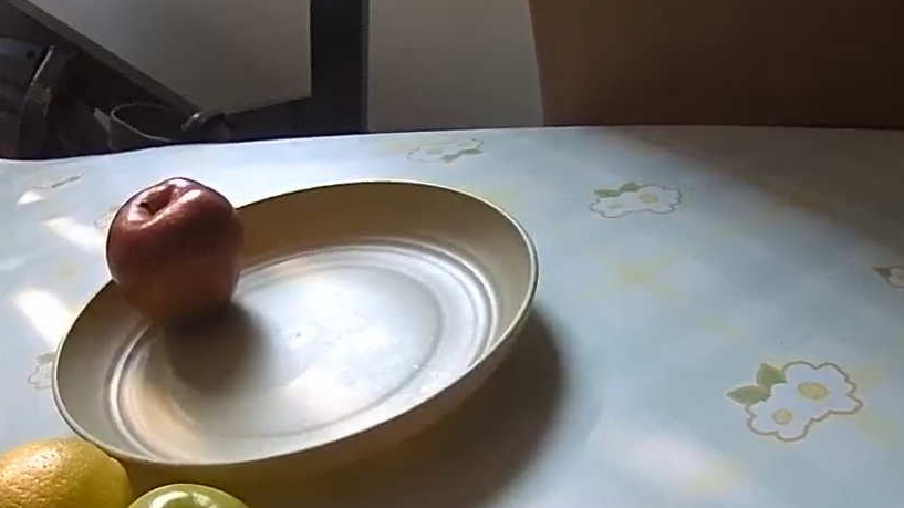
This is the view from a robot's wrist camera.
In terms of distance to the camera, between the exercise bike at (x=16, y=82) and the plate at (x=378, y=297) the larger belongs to the exercise bike.
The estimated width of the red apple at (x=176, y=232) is 0.059m.
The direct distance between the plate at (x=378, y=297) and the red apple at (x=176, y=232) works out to 0.090m.
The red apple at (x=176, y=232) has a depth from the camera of 0.332m.
